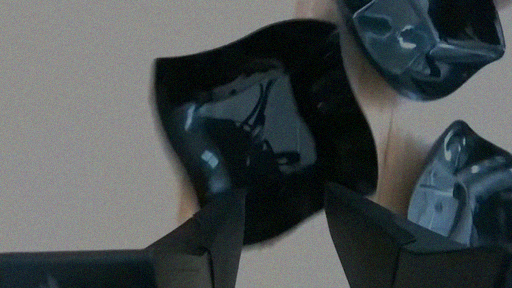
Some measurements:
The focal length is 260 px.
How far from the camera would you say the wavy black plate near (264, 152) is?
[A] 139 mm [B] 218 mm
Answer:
A
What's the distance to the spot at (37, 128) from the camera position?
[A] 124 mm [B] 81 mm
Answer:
A
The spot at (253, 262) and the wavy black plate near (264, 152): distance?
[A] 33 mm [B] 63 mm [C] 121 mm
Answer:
B
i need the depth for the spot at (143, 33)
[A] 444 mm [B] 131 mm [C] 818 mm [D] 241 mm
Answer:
B
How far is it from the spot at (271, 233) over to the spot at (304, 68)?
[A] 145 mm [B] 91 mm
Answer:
B
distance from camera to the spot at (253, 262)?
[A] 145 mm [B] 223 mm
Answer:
A
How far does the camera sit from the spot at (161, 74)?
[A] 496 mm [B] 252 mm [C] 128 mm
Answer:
C
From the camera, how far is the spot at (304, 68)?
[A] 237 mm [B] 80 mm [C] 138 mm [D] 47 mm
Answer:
C
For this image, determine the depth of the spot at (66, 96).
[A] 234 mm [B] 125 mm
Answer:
B
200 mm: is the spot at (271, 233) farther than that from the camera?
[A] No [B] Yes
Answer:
A
